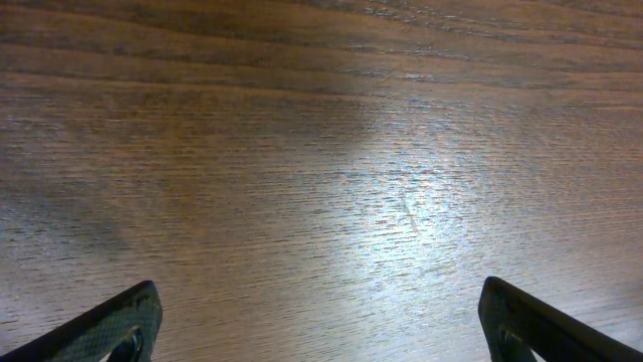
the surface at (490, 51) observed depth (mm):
104
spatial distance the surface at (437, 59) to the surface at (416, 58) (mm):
7
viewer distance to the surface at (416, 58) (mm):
98
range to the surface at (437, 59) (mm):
100
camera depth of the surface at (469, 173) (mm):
127
